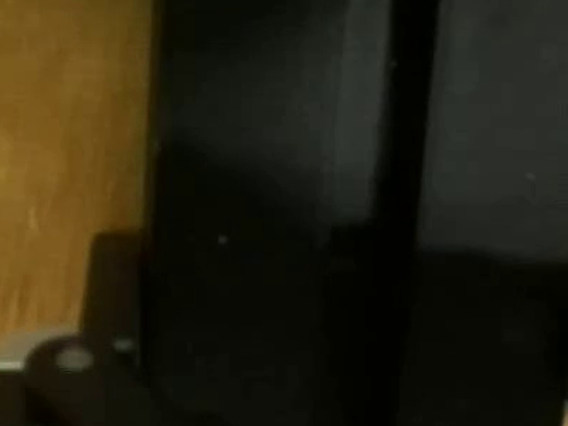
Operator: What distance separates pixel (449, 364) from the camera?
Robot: ~15.6 centimeters
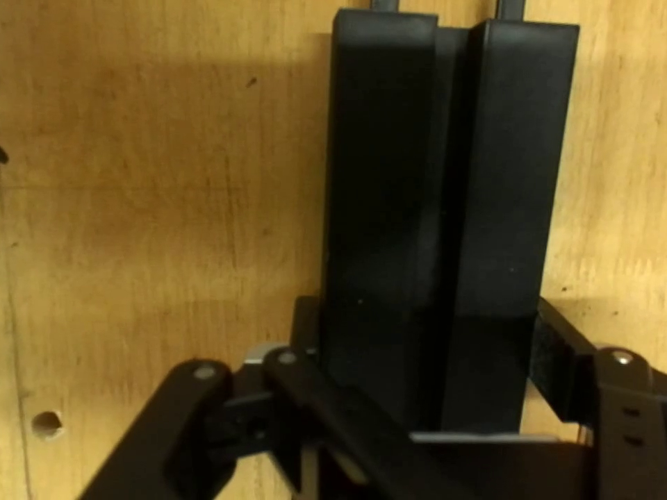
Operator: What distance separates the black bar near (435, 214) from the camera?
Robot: ~15.0 centimeters
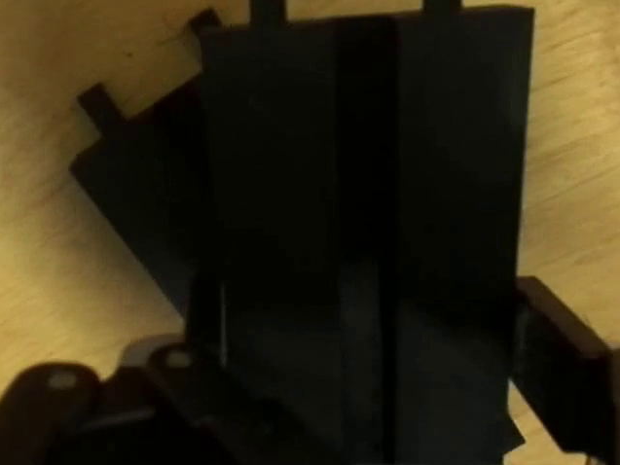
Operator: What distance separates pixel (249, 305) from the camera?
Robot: ~16.0 centimeters
